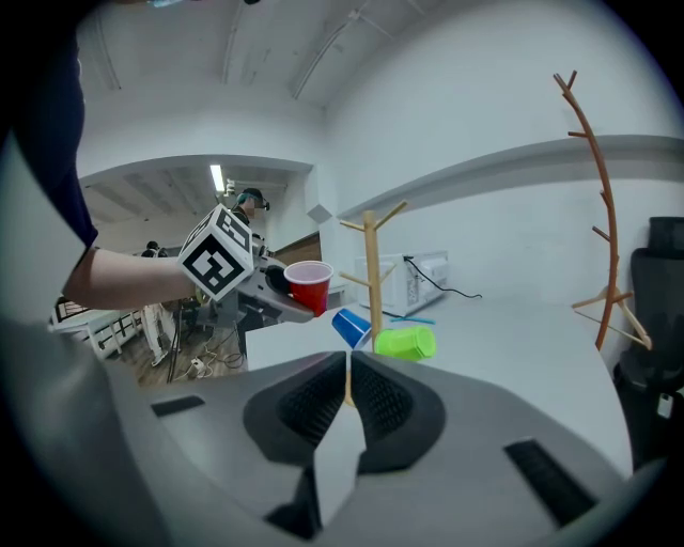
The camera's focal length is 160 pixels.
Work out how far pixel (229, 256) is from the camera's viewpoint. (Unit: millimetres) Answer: 141mm
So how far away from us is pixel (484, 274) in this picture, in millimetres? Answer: 760mm
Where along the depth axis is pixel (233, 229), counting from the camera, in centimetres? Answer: 16.4cm
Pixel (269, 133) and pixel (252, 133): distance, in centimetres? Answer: 18.6cm
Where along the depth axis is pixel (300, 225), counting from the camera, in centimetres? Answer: 279.6cm
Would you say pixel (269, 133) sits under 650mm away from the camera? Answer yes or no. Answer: No
